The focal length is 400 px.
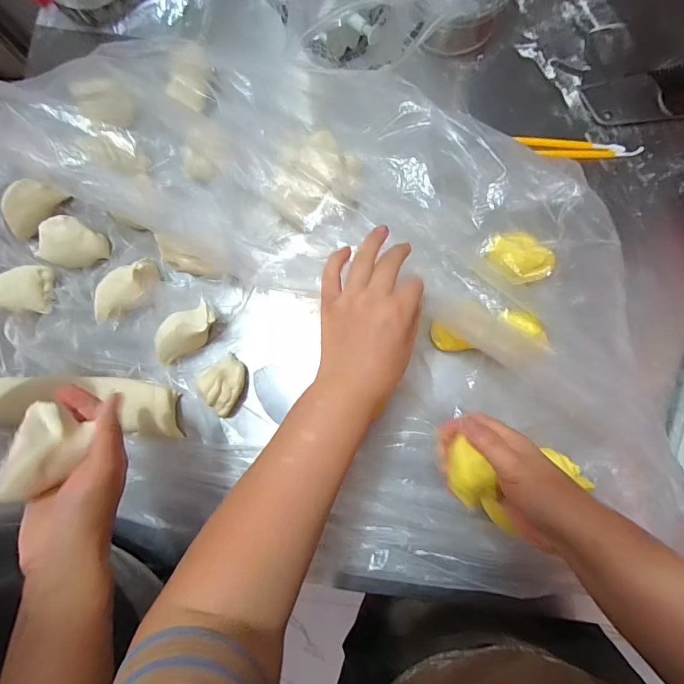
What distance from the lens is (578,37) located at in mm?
480

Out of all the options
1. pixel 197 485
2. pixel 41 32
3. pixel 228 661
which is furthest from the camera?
pixel 41 32

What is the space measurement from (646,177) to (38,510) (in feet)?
2.182

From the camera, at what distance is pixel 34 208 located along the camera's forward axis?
46.2 centimetres

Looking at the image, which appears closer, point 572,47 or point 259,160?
point 259,160

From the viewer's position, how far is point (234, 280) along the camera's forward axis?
43.4 centimetres

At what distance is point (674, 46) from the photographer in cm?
47.3

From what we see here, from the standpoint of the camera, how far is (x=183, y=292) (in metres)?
0.458

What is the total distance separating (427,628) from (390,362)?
41.1 cm

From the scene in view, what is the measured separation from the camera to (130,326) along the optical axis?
1.540ft

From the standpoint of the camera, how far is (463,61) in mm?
491

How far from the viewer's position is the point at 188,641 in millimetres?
232

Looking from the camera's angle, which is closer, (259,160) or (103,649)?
(103,649)

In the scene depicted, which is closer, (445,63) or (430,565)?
(430,565)

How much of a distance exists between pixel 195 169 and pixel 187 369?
0.748 feet

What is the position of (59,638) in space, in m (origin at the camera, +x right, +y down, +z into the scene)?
(-0.179, 0.189, 0.255)

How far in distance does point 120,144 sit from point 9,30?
25.93 inches

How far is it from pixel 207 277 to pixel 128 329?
0.114 metres

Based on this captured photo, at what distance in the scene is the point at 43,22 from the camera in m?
0.531

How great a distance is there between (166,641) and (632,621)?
0.969 feet

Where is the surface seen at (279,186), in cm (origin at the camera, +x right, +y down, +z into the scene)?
(-6.5, -16.2, 41.8)

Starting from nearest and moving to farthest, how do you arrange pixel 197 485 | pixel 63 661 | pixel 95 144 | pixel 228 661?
1. pixel 228 661
2. pixel 63 661
3. pixel 95 144
4. pixel 197 485

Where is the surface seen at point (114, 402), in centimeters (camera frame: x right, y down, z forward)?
(-17.8, 4.8, 31.3)
